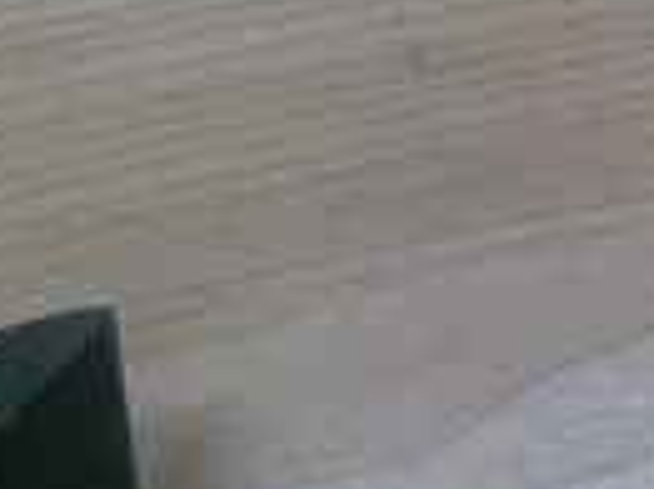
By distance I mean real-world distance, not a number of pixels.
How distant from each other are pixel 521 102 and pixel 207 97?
0.114ft

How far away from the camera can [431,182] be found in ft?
0.376

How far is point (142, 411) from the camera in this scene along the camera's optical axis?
10.9 cm

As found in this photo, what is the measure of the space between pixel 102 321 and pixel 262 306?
2.8 cm

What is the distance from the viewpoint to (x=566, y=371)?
0.334 feet

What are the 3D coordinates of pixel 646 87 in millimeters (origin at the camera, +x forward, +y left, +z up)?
(115, -35, 17)

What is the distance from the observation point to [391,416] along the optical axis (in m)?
0.103

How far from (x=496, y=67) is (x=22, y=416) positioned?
0.219 feet

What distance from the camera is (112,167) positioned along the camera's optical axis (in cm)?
12.3

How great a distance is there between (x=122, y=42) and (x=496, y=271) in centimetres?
5.2

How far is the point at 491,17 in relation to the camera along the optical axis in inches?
4.87

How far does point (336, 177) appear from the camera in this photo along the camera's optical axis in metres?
0.117

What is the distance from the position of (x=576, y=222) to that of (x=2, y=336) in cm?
5.5

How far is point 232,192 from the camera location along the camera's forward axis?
0.119m

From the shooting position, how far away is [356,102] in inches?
4.78

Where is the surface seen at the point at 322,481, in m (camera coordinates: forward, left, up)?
(0.102, 0.000, -0.022)

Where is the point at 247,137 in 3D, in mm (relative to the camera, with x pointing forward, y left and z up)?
(122, 8, 12)

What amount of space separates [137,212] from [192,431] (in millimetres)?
26
